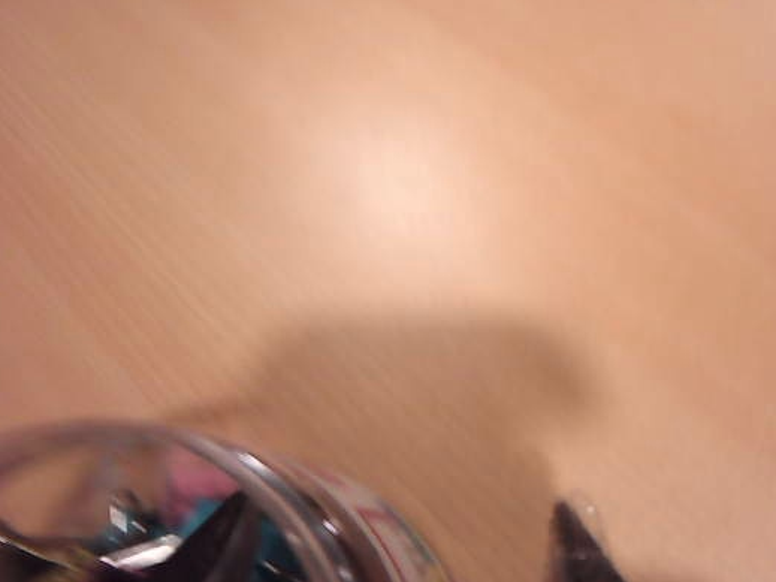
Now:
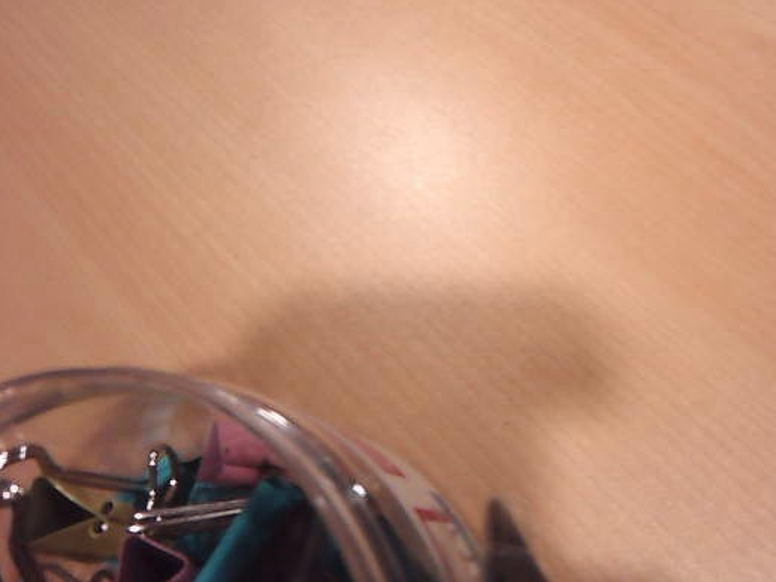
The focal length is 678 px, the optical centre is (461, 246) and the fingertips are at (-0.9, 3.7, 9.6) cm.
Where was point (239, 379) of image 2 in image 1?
[211, 421]
